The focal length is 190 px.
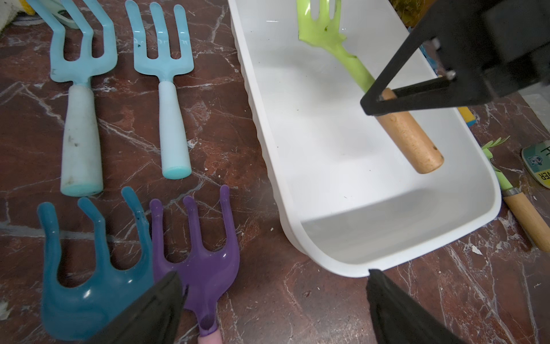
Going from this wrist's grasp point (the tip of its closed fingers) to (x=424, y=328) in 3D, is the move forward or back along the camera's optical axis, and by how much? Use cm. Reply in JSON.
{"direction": "back", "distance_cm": 3.6}

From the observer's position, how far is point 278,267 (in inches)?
7.51

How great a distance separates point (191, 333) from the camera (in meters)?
0.157

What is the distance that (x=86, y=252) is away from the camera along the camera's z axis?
0.519ft

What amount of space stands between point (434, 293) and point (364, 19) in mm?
378

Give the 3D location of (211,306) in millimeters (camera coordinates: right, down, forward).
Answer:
(-52, 105, 160)

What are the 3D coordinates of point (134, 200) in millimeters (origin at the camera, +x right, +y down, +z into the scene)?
(-120, 24, 165)

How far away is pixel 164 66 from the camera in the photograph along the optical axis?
228 millimetres

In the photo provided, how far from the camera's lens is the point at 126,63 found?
22.7cm

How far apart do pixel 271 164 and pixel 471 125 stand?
399 millimetres

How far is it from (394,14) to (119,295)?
44.3cm

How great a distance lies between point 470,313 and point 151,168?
388mm

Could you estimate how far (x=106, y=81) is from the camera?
0.214m

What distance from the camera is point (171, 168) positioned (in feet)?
0.582

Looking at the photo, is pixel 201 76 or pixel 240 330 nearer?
pixel 240 330

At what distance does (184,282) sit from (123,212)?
8.2cm

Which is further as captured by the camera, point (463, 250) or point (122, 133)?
point (463, 250)

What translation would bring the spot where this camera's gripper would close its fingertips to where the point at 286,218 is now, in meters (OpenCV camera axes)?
(0.009, -0.018, 0.044)

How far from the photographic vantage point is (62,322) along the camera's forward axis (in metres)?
0.134

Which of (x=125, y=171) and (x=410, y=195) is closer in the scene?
(x=125, y=171)

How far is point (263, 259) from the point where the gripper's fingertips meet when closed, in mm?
100

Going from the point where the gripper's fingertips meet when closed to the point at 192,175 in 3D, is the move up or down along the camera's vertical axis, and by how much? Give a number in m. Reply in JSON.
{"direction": "up", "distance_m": 0.046}

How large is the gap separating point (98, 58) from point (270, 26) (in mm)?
231

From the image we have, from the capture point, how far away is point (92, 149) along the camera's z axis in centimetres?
17.0

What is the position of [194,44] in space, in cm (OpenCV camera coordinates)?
(-10.9, -16.2, 26.2)

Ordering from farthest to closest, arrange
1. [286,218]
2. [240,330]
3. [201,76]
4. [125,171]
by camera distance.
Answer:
1. [201,76]
2. [125,171]
3. [240,330]
4. [286,218]

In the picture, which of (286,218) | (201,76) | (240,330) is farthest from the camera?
(201,76)
